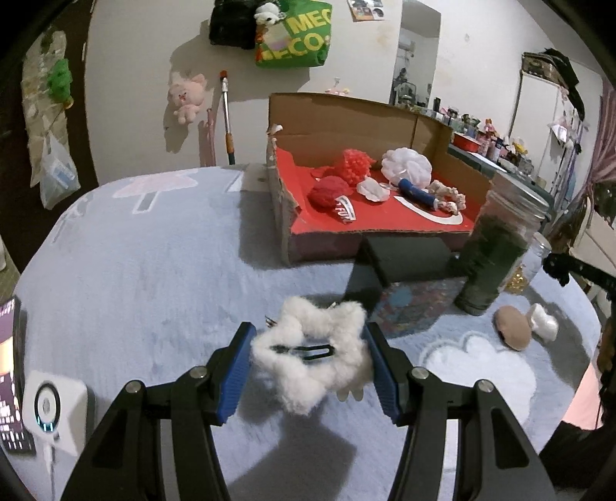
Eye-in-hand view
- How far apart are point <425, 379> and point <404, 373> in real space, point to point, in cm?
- ~0.9 cm.
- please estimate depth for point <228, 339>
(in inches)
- ~5.9 in.
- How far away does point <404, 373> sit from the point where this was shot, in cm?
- ~7.7 cm.
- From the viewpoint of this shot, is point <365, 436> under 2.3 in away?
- No.
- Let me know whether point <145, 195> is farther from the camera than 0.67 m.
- No.
